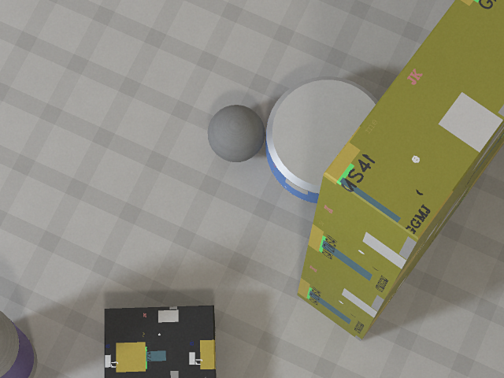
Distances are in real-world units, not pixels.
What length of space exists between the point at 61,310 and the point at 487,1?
0.393m

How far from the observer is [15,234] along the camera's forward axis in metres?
0.892

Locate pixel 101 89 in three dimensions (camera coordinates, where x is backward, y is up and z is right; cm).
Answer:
(-92.1, 7.1, -10.8)

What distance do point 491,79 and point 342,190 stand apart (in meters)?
0.089

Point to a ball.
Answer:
(235, 133)

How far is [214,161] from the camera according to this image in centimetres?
90.7

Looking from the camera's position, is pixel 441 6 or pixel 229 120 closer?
pixel 229 120

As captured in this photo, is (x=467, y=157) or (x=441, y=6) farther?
(x=441, y=6)

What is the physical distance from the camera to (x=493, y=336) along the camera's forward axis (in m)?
0.875

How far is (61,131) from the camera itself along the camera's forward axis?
2.993ft

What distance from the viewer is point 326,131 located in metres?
0.877

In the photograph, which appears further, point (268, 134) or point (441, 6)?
point (441, 6)

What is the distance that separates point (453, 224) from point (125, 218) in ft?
0.750

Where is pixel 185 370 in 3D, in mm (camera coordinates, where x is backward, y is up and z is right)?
(-837, -118, -43)

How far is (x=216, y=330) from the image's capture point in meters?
0.874

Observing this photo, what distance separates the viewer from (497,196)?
90.2cm

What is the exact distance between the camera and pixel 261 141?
884 mm

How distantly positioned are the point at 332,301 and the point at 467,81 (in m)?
0.249
